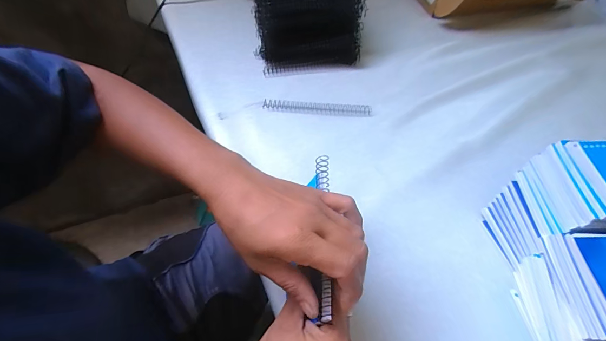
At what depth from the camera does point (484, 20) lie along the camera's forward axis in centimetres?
58.1

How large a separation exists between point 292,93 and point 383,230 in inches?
9.13

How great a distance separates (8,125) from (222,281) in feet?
1.079

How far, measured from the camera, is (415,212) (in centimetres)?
37.0

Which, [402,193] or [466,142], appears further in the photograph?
[466,142]

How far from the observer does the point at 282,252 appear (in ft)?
0.686

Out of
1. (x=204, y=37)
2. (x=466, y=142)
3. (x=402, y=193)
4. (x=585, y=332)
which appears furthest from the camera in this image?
(x=204, y=37)

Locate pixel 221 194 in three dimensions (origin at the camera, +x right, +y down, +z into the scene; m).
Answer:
(-0.061, 0.018, 0.233)

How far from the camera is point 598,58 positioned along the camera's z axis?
56.4 cm

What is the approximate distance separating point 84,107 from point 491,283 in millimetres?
419

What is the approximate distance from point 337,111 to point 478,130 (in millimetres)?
205

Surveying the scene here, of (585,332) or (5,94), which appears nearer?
(5,94)

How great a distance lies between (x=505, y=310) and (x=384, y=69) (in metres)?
0.374

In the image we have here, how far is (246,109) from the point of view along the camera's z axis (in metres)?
0.439

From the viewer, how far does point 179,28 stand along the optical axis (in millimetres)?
565

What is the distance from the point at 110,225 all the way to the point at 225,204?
1169 mm

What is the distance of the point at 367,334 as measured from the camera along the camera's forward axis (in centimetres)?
29.2

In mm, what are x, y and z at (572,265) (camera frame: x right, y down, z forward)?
(219, 77, 254)

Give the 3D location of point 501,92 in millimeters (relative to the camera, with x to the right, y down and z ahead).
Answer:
(317, -124, 498)

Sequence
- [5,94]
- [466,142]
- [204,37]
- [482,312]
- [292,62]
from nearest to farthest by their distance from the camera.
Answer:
[5,94]
[482,312]
[466,142]
[292,62]
[204,37]

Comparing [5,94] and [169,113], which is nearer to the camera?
[5,94]

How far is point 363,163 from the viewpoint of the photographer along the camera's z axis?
0.404 m

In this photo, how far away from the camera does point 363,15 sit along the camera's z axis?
48.6 centimetres
